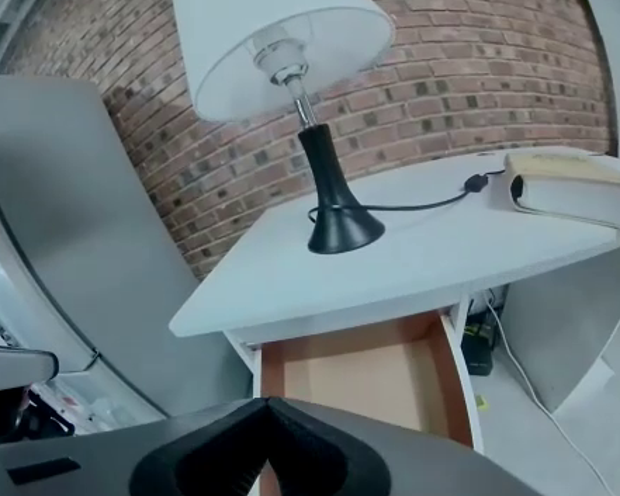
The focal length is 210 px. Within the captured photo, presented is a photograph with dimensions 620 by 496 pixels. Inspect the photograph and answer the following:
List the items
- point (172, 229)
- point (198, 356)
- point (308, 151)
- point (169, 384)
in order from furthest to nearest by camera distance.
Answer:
point (172, 229)
point (198, 356)
point (169, 384)
point (308, 151)

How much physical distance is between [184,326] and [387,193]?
42.3 centimetres

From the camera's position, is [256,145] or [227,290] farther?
[256,145]

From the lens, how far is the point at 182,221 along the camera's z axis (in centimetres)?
75.6

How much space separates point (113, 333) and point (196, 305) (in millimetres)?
377

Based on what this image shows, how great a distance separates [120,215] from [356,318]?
0.700m

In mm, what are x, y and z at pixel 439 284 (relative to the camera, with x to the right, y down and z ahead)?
(102, 25, 157)

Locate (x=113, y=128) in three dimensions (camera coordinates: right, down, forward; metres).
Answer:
(-0.658, -0.468, 0.538)

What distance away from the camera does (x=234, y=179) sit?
70.7 centimetres

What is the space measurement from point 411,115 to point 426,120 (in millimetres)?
54

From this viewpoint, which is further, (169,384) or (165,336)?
(165,336)

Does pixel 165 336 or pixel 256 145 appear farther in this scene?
pixel 256 145

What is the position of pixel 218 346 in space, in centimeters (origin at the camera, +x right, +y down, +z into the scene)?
(-37.5, 40.2, 76.2)

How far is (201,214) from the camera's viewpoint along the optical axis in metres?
0.747

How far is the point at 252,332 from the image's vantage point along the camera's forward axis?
0.859 feet

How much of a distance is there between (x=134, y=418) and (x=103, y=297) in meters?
0.342

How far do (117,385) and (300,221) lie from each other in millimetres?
574

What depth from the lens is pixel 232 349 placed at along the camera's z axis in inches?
33.46

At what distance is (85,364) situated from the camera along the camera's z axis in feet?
0.844

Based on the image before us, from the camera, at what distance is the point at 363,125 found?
65.0 cm

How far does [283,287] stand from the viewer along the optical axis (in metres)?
0.212

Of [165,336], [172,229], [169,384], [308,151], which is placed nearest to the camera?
[308,151]

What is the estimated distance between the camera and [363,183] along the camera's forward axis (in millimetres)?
609
